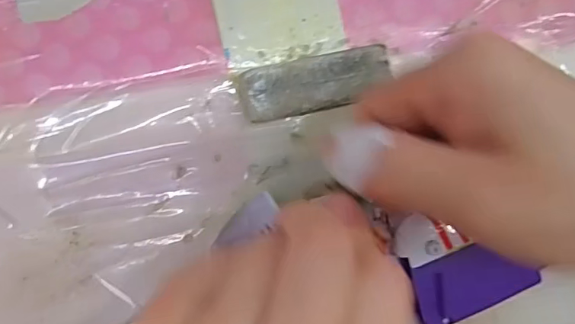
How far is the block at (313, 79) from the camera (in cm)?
21.6
